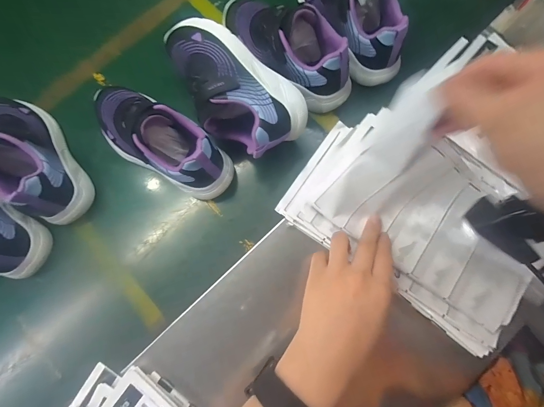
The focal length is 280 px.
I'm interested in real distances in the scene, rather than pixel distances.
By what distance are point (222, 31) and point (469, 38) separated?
33.0 centimetres

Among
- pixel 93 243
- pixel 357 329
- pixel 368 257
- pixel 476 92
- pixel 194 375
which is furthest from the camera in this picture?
pixel 93 243

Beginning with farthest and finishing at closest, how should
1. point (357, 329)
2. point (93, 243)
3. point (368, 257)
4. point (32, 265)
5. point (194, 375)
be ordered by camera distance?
point (93, 243) → point (32, 265) → point (194, 375) → point (368, 257) → point (357, 329)

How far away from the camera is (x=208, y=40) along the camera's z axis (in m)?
0.333

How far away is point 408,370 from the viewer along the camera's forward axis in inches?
13.79

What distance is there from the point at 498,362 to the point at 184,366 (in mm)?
360

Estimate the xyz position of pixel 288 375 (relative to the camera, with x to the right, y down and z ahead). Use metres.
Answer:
(0.013, 0.136, 0.217)

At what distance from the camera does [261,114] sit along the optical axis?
12.29 inches

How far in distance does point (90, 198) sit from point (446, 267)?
44.9 cm

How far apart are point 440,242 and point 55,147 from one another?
1.637 feet

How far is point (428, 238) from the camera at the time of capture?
0.310 meters

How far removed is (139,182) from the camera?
1.449 feet

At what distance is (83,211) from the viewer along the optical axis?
36.8 centimetres

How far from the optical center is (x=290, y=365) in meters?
0.223

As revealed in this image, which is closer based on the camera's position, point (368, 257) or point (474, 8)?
point (368, 257)

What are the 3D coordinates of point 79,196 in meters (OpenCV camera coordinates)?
(-0.251, -0.009, 0.360)

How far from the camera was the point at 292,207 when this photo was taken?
336 mm

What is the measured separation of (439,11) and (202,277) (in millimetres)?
533

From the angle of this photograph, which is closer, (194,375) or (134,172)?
(194,375)

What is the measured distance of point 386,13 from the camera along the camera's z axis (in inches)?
14.43

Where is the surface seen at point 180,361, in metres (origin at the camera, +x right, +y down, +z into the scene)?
(-0.104, 0.180, 0.314)

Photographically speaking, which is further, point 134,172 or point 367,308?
point 134,172

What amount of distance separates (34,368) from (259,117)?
0.550 meters
